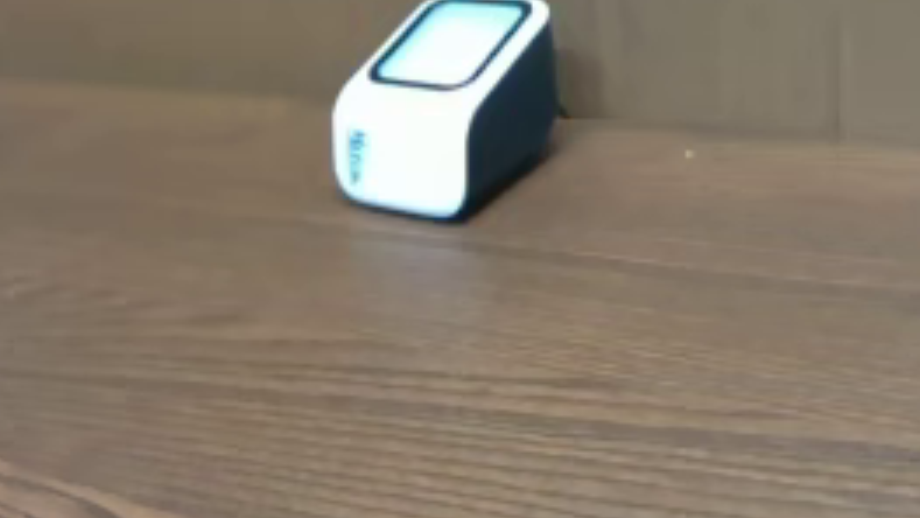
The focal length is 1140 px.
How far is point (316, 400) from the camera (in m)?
0.461
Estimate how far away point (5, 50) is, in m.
0.975
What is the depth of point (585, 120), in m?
0.711
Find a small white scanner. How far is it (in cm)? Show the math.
Position in the image: (446, 110)
Opposite edges: (337, 105), (554, 105)
Size in the image = 554 - 337 = 217 px
Real size ≈ 12.0 cm
Depth = focal length · real size / size in the image = 1140 · 12.0 / 217 = 63.0 cm
